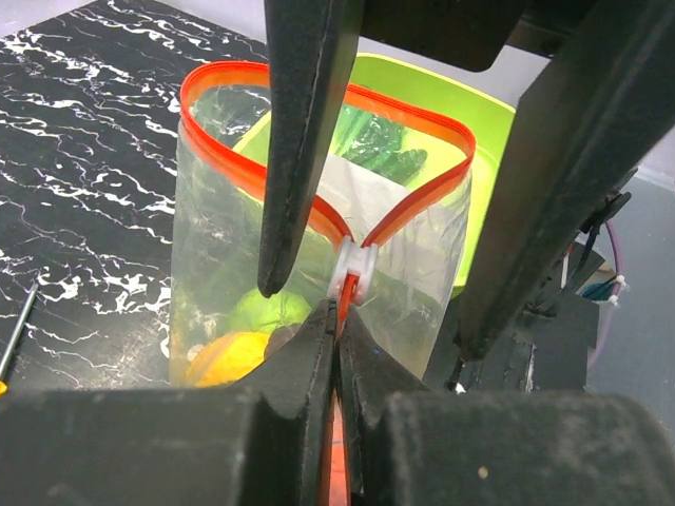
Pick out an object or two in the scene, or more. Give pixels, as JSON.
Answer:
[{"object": "white slider", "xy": [353, 269]}, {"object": "zipper", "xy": [423, 192]}]

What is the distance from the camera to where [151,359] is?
1.236 feet

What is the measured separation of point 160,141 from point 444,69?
456mm

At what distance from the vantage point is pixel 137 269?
43.1 centimetres

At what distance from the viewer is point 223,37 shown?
75.0 cm

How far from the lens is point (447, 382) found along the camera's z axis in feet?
1.362

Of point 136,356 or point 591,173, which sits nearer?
point 591,173

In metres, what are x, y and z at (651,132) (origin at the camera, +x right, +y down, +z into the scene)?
(0.052, -0.020, 0.075)

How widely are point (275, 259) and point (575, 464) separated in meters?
0.077

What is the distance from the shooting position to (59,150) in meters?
0.517

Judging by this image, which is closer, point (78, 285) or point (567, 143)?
point (567, 143)

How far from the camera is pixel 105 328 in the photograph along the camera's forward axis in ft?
1.272

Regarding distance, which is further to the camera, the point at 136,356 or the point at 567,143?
the point at 136,356

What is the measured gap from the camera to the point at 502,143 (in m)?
0.606

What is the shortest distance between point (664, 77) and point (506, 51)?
701 mm

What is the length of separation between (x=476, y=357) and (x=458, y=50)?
0.271 feet

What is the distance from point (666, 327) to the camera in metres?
0.499

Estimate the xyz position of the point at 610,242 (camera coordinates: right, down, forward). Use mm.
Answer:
(350, -13, 577)
